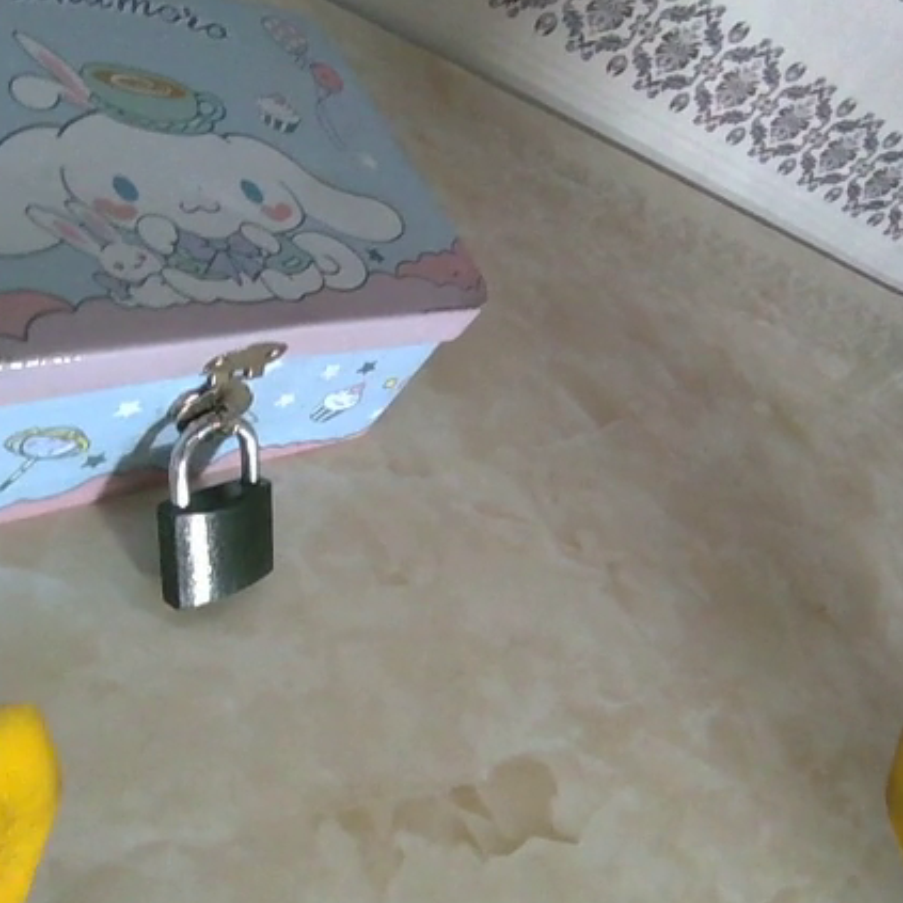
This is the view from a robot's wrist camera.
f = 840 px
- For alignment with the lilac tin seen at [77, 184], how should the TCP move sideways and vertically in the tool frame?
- For the TCP to aim directly at the lilac tin seen at [77, 184], the required in-plane correction is 9.0 cm to the left and 4.2 cm up.
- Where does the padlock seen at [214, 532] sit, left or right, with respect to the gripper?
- To line up with the padlock seen at [214, 532], the gripper must shift left.
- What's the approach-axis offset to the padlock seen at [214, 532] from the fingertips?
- Along where the gripper points, the separation between its tips and the padlock seen at [214, 532] is 11.6 cm.
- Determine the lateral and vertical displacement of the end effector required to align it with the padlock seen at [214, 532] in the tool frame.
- The sideways and vertical offset from the gripper's axis to the padlock seen at [214, 532] is 6.7 cm to the left and 4.4 cm down.
